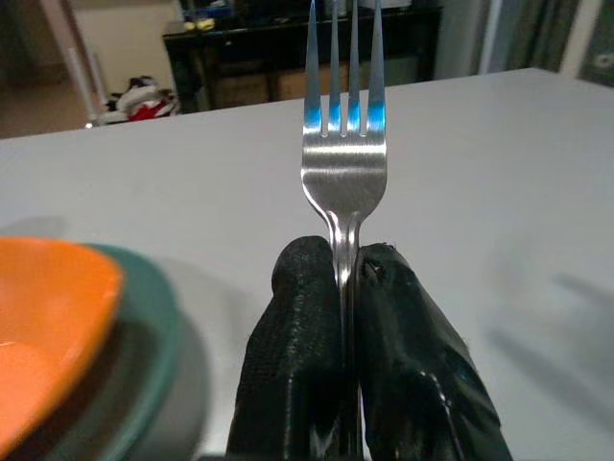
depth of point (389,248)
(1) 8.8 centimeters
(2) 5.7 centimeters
1

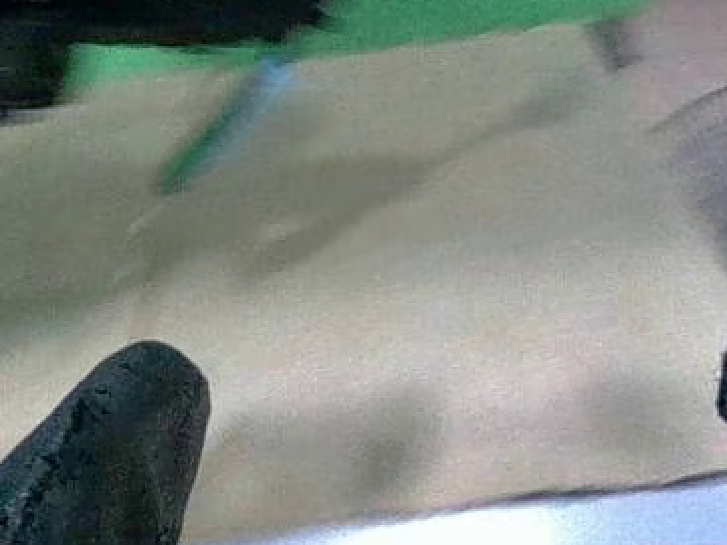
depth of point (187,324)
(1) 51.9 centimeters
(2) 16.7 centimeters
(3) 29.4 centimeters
3

